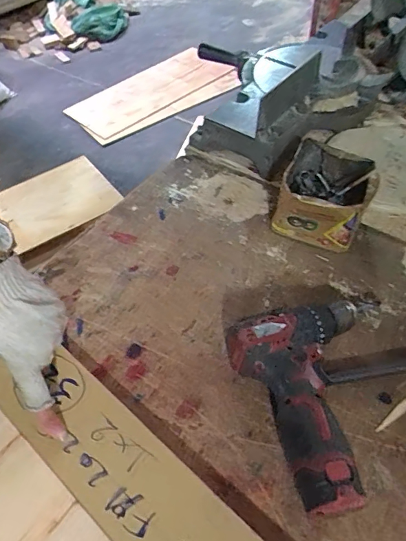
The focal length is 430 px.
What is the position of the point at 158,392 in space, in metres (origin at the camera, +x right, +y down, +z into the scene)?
(-0.047, 0.130, 0.453)

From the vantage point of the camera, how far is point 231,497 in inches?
15.35

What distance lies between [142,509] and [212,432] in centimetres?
9.6

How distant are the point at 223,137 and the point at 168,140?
125.9 cm

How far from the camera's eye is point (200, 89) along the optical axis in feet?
6.586

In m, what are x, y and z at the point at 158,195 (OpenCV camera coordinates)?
(-0.067, -0.113, 0.642)

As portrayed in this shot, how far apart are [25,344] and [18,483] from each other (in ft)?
0.409

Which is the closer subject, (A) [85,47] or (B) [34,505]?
(B) [34,505]

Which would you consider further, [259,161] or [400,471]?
[259,161]

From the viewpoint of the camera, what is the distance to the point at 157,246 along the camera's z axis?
1.898 feet

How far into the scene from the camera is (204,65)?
1.970m

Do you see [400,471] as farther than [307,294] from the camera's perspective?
No

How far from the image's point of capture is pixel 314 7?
1.982m

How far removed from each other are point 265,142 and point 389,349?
0.326 metres

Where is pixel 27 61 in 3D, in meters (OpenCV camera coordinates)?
(-0.989, -1.179, 2.404)

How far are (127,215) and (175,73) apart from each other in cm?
173.6

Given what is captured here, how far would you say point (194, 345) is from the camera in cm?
48.5

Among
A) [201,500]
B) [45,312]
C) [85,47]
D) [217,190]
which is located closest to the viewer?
[201,500]

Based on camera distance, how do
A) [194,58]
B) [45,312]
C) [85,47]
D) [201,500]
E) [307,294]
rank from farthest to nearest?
1. [85,47]
2. [194,58]
3. [307,294]
4. [45,312]
5. [201,500]

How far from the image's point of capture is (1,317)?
0.388m

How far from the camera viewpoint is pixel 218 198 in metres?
0.630

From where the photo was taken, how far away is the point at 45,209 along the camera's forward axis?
1.602 metres
